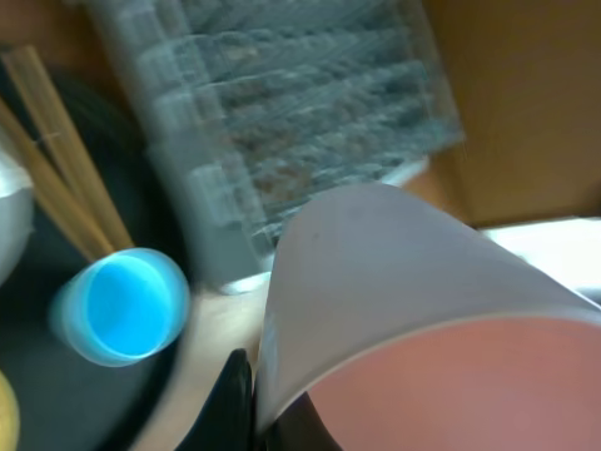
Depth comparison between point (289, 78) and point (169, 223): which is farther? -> point (289, 78)
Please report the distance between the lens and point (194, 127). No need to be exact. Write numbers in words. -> thirty-six centimetres
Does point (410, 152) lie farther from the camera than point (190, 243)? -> yes
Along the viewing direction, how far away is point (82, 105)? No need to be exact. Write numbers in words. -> thirty-five centimetres
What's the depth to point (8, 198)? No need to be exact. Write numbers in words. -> twenty-nine centimetres
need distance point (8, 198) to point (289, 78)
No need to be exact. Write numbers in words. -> thirty-seven centimetres
